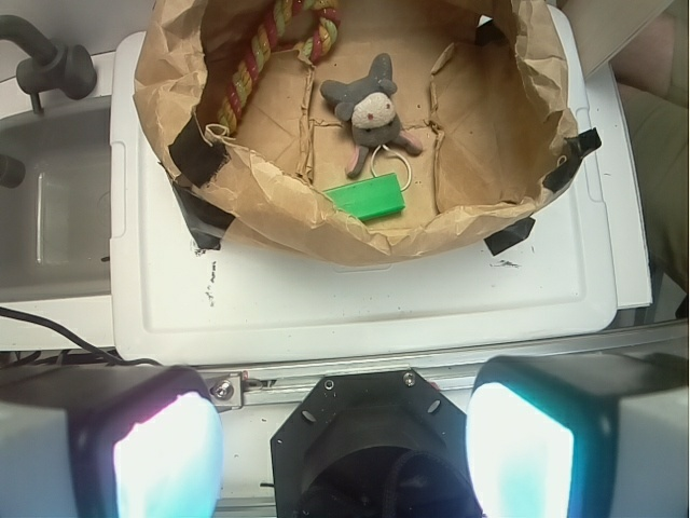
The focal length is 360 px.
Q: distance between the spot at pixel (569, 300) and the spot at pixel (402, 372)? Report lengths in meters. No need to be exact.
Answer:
0.15 meters.
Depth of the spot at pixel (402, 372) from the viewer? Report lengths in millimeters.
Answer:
261 millimeters.
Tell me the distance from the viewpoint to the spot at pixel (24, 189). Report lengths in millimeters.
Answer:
343 millimeters.
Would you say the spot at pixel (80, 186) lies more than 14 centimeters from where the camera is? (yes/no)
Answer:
Yes.
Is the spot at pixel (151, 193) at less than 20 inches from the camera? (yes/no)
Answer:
Yes.
